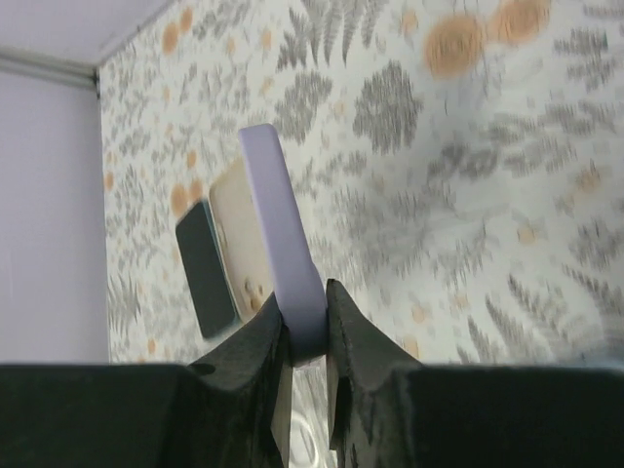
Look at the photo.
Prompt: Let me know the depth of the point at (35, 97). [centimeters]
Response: The point at (35, 97) sits about 70.6 centimeters away.

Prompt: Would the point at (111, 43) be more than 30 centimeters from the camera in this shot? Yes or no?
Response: Yes

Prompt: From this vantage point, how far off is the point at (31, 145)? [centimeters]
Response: It's about 69.9 centimeters away.

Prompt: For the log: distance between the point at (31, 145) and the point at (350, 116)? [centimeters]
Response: Looks like 62.3 centimeters.

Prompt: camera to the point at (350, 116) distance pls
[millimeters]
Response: Around 327 millimeters.

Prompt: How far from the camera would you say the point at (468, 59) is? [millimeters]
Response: The depth is 262 millimeters.

